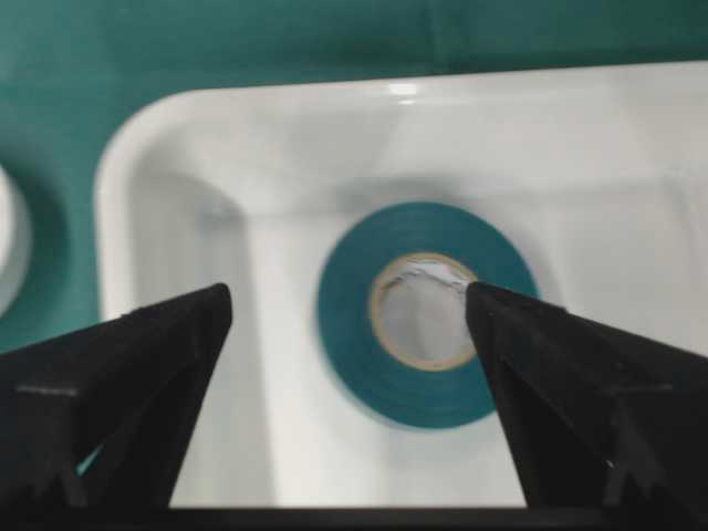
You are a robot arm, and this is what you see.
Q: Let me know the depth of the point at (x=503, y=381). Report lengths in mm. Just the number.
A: 133
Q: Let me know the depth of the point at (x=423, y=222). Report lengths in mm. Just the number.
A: 240
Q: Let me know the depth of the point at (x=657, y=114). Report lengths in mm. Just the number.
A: 238
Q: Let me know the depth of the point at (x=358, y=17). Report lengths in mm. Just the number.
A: 267
